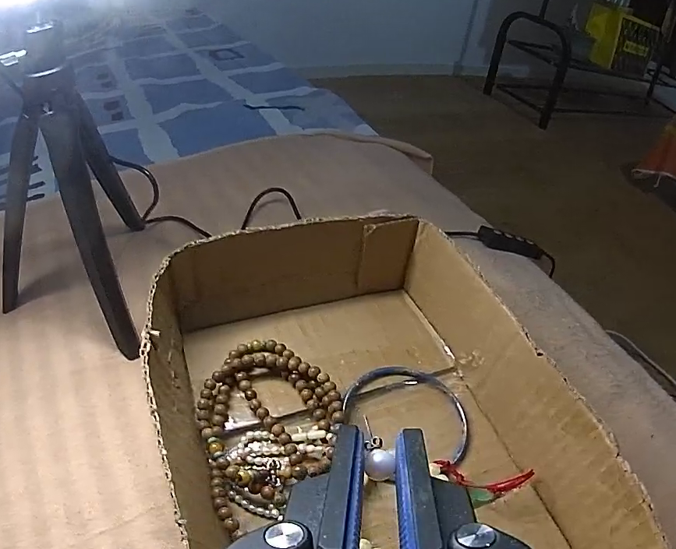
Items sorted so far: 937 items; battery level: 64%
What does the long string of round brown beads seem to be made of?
The brown beads look like they are made of wood.
Okay, point (630, 65) versus point (289, 536): which one's closer to the camera?
point (289, 536)
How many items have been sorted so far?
937 items
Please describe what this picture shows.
A gripper reaches into an open cardboard box holding beaded jewellery, a hoop and a pearl-like bead, with a black tripod beside it and a blue patterned cloth behind.
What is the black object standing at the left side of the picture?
It is a small tripod with its legs spread out.
Figure out whether the black tripod @ (80, 202) or point (656, 182) is nearer the camera.
the black tripod @ (80, 202)
What's the distance from my viewpoint to the cardboard box @ (553, 374)? Measure in m.
0.214 m
